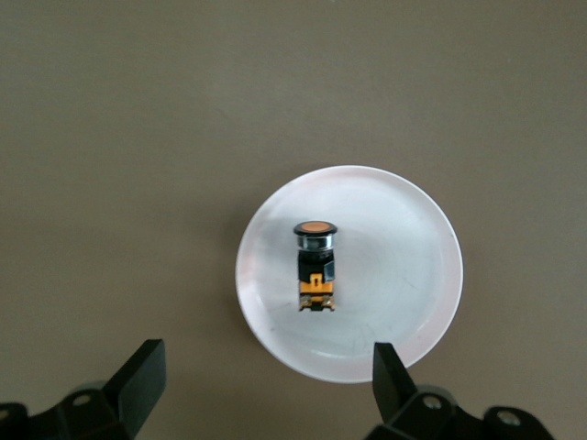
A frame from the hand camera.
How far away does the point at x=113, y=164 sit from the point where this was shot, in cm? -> Roughly 30.7 cm from the viewpoint.
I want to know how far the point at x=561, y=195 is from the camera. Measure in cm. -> About 29.1 cm from the camera.
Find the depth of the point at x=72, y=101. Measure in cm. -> Roughly 30.1 cm from the viewpoint.
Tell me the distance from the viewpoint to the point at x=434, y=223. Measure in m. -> Roughly 0.287 m.
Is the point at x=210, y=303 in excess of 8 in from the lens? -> Yes
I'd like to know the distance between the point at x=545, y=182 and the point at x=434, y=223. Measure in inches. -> About 3.9 in.
